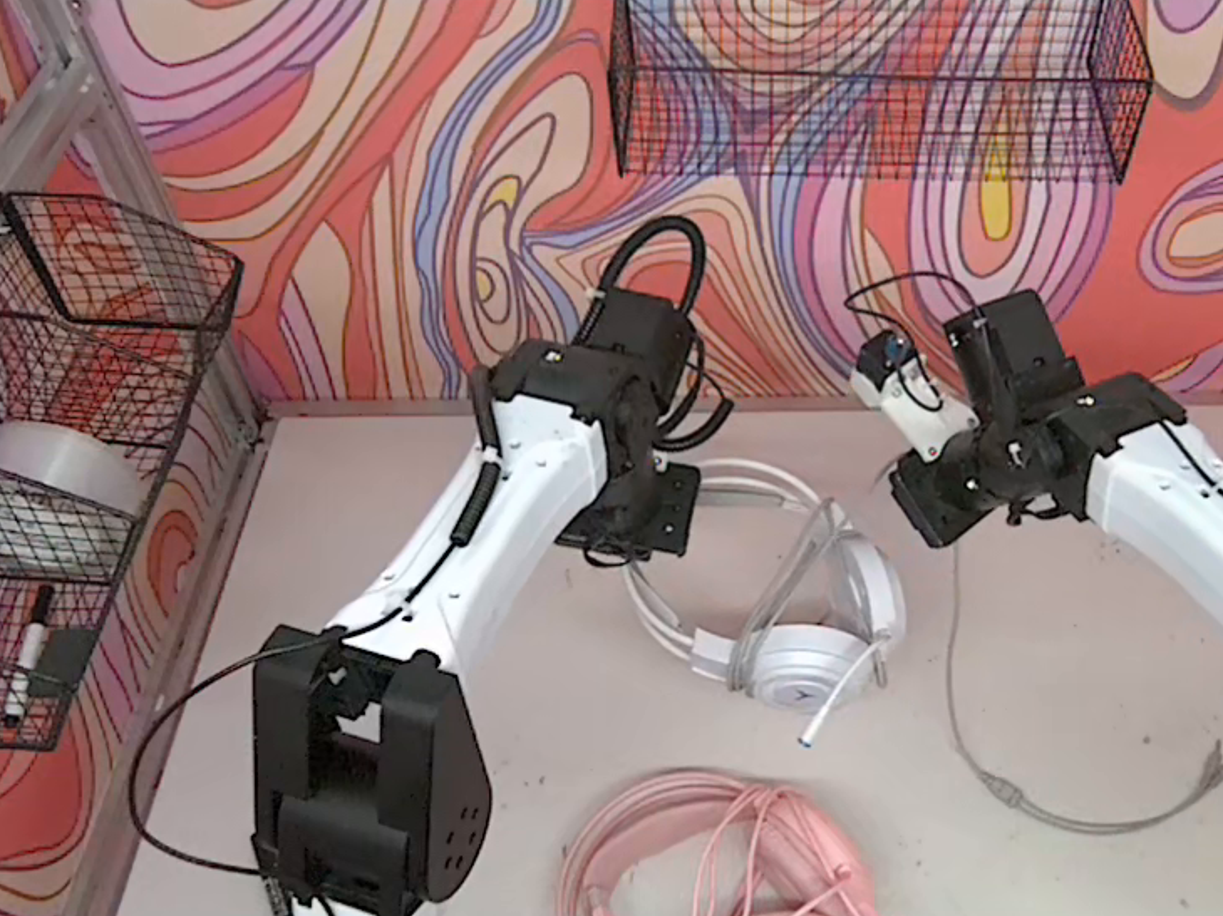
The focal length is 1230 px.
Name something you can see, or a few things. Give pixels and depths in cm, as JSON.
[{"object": "pink headphones", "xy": [805, 905], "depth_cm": 77.3}, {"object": "grey tape roll", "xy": [25, 496], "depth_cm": 71.4}]
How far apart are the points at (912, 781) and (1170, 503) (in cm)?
40.6
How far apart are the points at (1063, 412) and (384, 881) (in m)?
0.43
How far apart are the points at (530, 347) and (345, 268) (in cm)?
54.8
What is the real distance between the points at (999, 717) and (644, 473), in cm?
39.8
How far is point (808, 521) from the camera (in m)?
0.92
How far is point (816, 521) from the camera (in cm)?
92.1
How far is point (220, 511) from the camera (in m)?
1.21
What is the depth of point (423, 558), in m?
0.58
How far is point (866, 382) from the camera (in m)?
0.88
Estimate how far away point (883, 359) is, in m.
0.86
